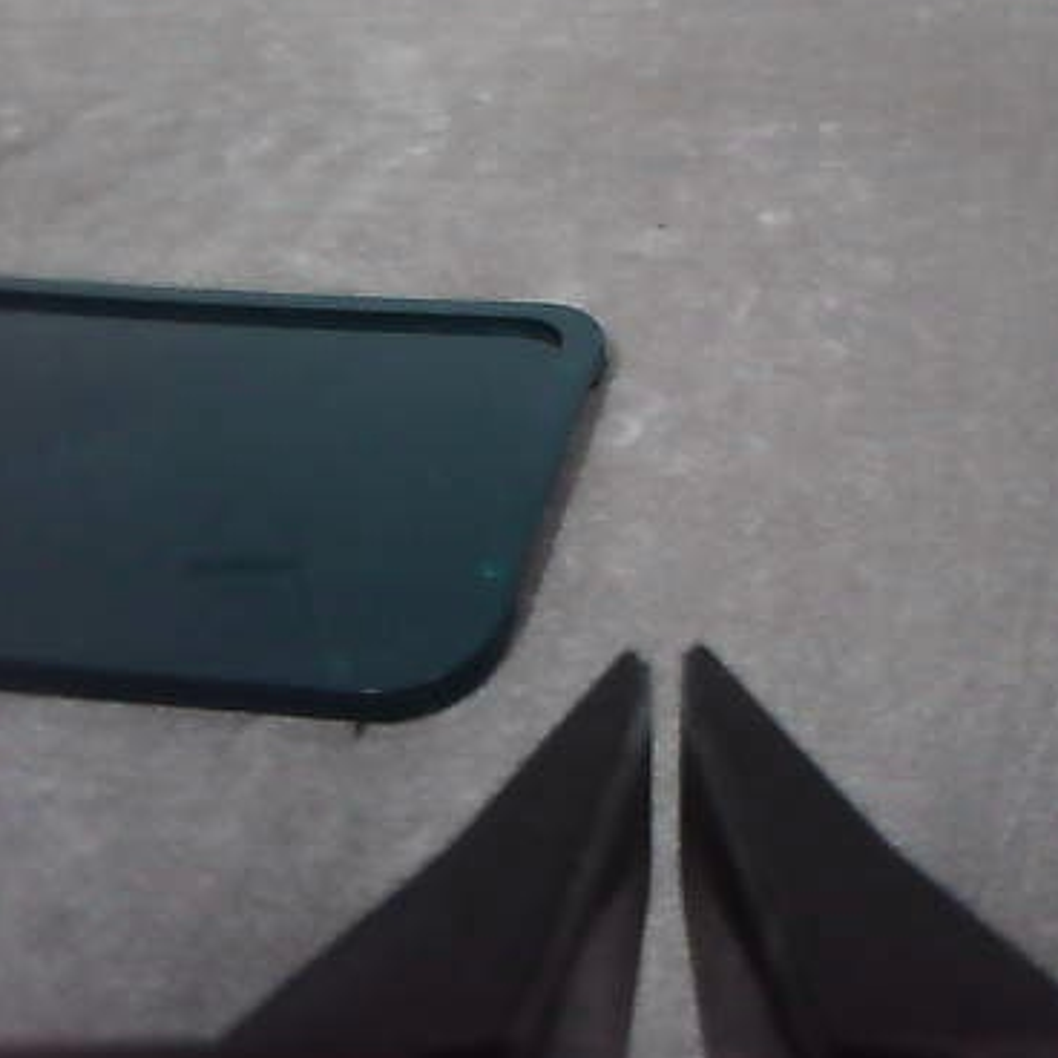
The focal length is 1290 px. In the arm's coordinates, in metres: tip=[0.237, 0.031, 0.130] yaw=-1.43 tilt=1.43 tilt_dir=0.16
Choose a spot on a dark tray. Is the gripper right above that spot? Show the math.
Dark tray: pixel (150, 504)
Spot straight below the gripper: below the picture
Error right in the picture ≈ -0.142 m
Error up in the picture ≈ 0.183 m
Picture right, in the arm's axes = (cos(yaw), sin(yaw)) = (cos(-1.43), sin(-1.43)) = (0.140, -0.990)
Picture up, in the arm's axes = (-sin(yaw), cos(yaw)) = (0.990, 0.140)
Move = error right × picture right + error up × picture up = -0.142 × (0.140, -0.990) + 0.183 × (0.990, 0.140) = (0.161, 0.166) m
New position = tip + move = (0.237, 0.031) + (0.161, 0.166) = (0.398, 0.197) m
Distance to move = √(0.161² + 0.166²) = 0.231 m
Lined up (within 0.02 m)? 0.231 ≥ 0.02, so no
